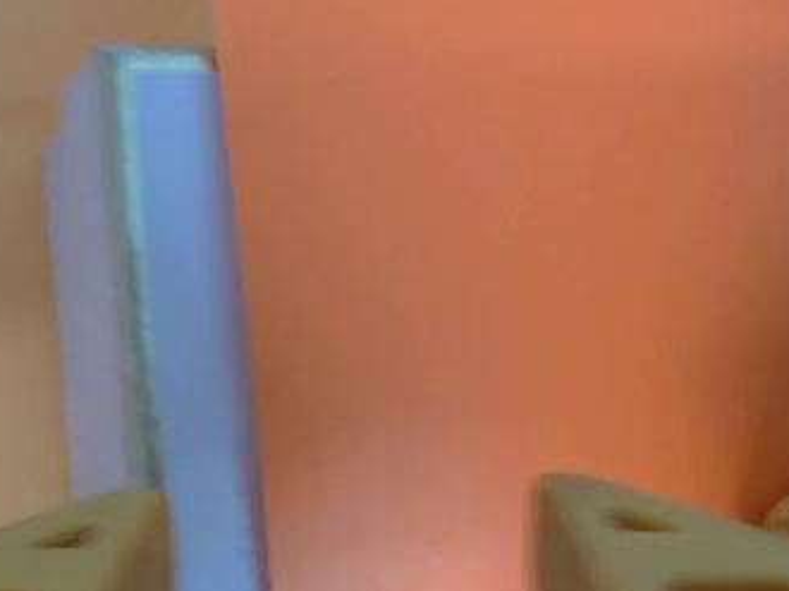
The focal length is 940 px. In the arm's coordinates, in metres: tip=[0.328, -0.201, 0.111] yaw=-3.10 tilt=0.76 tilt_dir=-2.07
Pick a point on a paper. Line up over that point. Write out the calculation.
Paper: pixel (572, 211)
Where the gripper would land: (255, 486)
Gap right in the picture ≈ 0.050 m
Gap up in the picture ≈ 0.037 m
Picture right, in the arm's axes = (cos(yaw), sin(yaw)) = (cos(-3.10), sin(-3.10)) = (-0.999, -0.042)
Picture up, in the arm's axes = (-sin(yaw), cos(yaw)) = (0.042, -0.999)
Move = gap right · picture right + gap up · picture up = 0.050 · (-0.999, -0.042) + 0.037 · (0.042, -0.999) = (-0.048, -0.039) m
Target = tip + move = (0.328, -0.201) + (-0.048, -0.039) = (0.280, -0.240) m
Length of the move = √((-0.048)² + (-0.039)²) = 0.062 m
Lined up before moving (within 0.02 m)? 0.062 ≥ 0.02, so no
